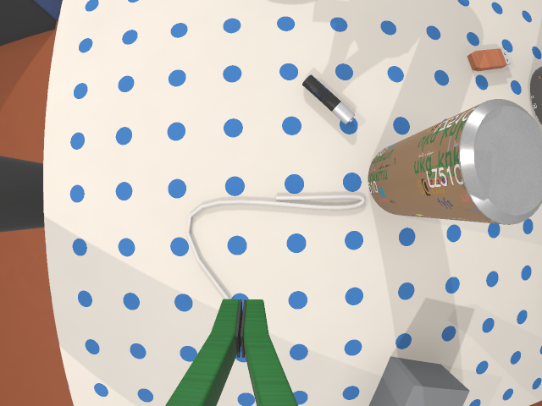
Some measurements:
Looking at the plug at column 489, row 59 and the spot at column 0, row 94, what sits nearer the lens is the plug at column 489, row 59.
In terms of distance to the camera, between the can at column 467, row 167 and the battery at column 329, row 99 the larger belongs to the battery.
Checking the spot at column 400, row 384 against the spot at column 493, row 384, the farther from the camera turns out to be the spot at column 493, row 384.
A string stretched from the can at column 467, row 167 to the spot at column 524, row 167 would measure 3cm.
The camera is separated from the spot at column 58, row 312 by 24cm.
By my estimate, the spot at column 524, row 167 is 11cm from the camera.
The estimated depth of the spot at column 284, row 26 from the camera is 25cm.
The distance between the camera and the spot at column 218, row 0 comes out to 25cm.
